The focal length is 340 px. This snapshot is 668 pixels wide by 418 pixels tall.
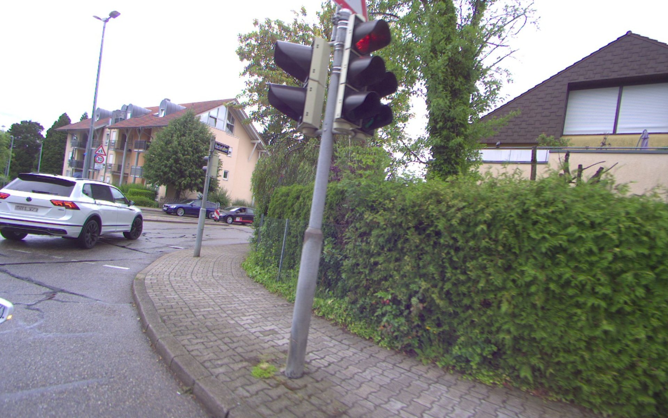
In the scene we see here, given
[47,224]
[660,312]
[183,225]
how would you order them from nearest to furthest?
1. [660,312]
2. [47,224]
3. [183,225]

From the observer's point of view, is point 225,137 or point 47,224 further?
point 225,137

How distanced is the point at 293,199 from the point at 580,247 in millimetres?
5418

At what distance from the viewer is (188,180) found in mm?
30792

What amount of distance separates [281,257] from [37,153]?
3829 inches

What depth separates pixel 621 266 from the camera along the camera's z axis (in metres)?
2.89

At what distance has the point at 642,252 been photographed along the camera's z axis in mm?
2819

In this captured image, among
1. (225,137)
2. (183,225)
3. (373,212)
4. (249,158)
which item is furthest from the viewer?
(249,158)

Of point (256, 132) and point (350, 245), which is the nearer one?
point (350, 245)

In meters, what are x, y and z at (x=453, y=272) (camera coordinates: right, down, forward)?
(1.25, 0.55, 3.63)

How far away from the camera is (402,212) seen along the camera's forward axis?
163 inches

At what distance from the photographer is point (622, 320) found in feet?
9.59

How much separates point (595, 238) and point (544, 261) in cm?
44

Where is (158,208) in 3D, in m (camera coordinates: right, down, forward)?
(-15.01, -0.79, 29.18)

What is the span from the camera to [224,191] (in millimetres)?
41066

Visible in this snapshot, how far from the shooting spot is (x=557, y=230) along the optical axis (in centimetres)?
317

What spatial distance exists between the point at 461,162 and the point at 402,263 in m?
2.95

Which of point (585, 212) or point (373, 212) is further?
point (373, 212)

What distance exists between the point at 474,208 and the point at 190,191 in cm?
3818

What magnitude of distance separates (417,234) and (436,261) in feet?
1.34

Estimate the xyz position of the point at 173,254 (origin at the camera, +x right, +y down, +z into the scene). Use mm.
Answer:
(-4480, 954, 9515)

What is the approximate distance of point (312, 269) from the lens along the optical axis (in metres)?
6.10

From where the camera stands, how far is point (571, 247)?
3.08 m
